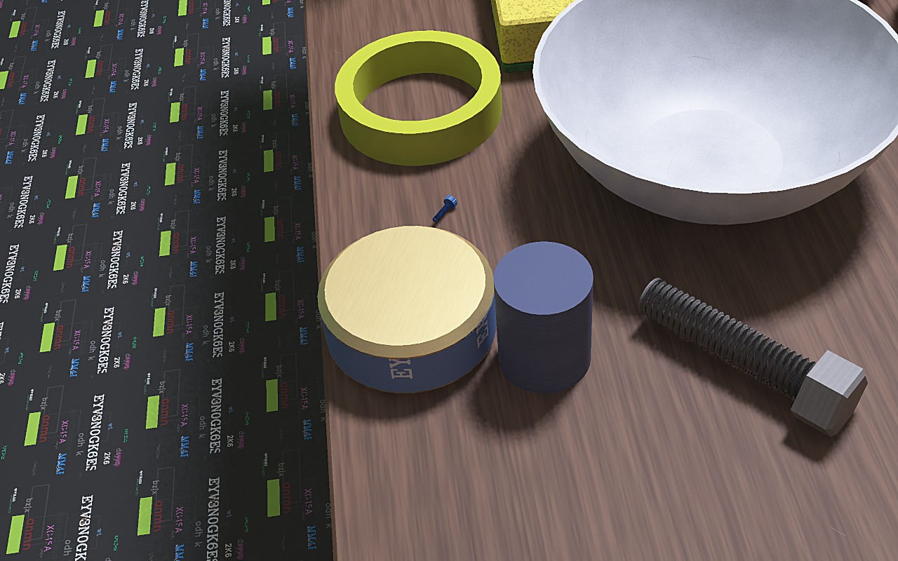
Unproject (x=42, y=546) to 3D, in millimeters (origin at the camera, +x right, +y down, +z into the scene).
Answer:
(-475, 311, 1325)

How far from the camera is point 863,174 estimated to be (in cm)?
61.8

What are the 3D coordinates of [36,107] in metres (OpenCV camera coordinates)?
(-0.689, -0.289, 1.898)

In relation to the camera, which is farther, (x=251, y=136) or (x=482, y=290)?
(x=251, y=136)

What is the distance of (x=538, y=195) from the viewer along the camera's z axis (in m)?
0.62

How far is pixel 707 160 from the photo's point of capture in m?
0.63

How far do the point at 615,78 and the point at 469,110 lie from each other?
88 millimetres

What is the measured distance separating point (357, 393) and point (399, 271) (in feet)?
0.20

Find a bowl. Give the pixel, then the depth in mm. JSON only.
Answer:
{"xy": [720, 100], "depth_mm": 660}

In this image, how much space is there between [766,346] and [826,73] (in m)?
0.20

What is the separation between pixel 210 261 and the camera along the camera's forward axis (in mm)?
1622

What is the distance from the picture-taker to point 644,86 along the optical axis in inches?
26.06

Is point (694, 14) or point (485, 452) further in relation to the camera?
point (694, 14)

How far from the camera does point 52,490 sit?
4.517ft

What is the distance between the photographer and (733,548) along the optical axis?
473mm

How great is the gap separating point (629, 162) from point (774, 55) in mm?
110

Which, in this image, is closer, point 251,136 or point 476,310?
point 476,310

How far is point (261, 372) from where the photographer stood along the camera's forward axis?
1477 millimetres
